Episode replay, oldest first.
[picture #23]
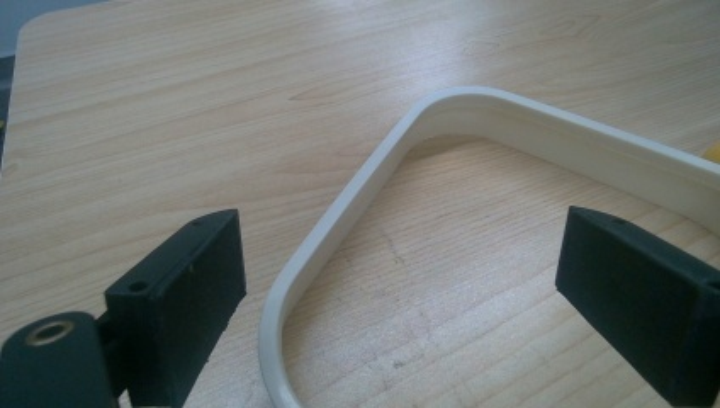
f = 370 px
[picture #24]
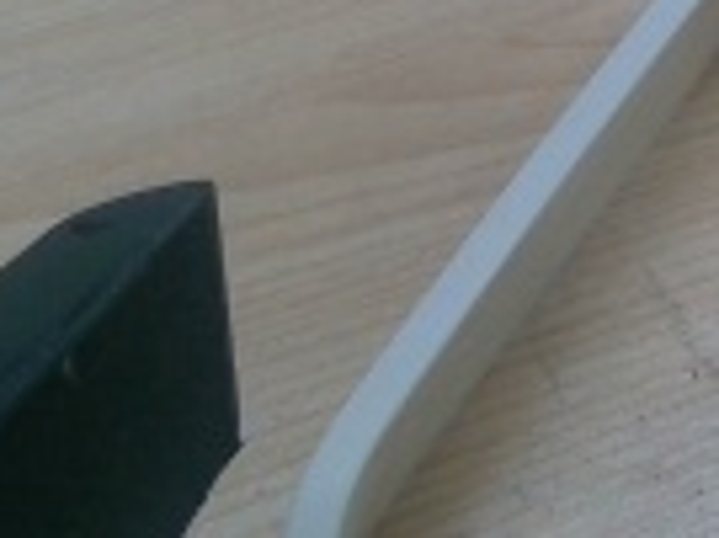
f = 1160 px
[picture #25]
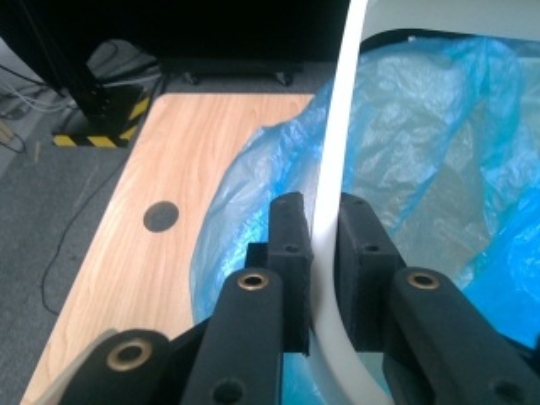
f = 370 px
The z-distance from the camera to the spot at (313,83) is 142 centimeters.
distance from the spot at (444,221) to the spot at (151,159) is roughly 47 centimeters
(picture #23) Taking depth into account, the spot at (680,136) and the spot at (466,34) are 15 centimeters apart.
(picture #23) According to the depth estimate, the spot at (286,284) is 13 centimeters from the camera.
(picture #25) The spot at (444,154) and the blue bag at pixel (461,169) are 2 centimeters apart.
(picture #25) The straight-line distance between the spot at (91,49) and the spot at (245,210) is 156 centimeters.
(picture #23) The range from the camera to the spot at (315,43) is 26 centimeters.
